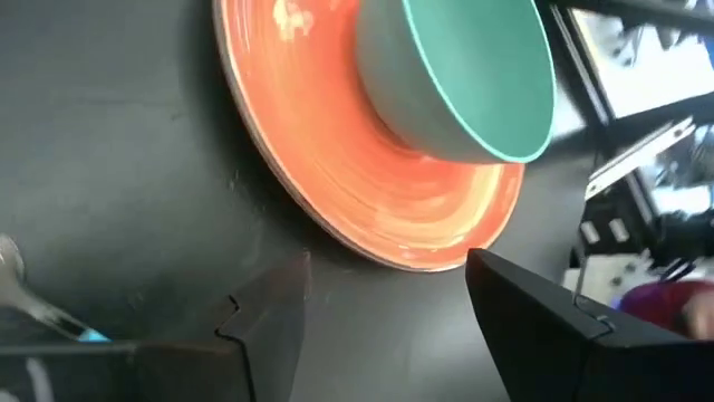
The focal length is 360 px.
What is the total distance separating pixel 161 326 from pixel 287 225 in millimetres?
75

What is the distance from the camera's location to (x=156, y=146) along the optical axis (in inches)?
6.41

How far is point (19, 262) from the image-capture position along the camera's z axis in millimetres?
129

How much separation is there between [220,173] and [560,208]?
1.233 feet

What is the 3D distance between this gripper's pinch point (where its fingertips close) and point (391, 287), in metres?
0.130

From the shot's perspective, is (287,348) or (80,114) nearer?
(287,348)

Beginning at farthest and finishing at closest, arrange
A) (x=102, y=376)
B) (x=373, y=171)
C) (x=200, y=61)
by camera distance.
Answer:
(x=373, y=171)
(x=200, y=61)
(x=102, y=376)

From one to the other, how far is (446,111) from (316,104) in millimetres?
78

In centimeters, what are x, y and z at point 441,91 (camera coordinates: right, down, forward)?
(3.8, -5.2, 16.7)

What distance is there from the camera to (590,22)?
20.16 inches

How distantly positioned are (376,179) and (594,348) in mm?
177

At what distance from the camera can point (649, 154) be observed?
0.470 m

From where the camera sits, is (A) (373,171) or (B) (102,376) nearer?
(B) (102,376)

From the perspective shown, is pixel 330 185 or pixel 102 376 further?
pixel 330 185

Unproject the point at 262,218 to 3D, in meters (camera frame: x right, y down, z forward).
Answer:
(-0.051, 0.007, 0.189)

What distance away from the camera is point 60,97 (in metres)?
0.144

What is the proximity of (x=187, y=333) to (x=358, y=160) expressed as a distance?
0.170 metres

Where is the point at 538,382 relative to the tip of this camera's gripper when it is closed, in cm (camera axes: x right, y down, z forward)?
(2.6, 1.7, -3.7)

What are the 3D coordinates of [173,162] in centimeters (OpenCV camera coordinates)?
(-8.7, -1.9, 16.7)

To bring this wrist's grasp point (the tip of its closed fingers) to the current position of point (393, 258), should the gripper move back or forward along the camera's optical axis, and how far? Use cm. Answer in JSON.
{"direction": "forward", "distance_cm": 9.9}

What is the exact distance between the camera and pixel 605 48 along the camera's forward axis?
541mm

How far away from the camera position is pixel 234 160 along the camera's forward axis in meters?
0.185

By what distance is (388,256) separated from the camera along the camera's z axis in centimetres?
20.7

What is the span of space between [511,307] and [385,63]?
0.139 meters

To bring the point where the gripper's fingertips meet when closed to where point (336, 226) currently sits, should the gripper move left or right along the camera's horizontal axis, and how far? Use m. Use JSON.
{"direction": "left", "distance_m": 0.022}

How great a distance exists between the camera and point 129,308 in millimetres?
147

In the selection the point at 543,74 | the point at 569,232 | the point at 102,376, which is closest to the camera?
the point at 102,376
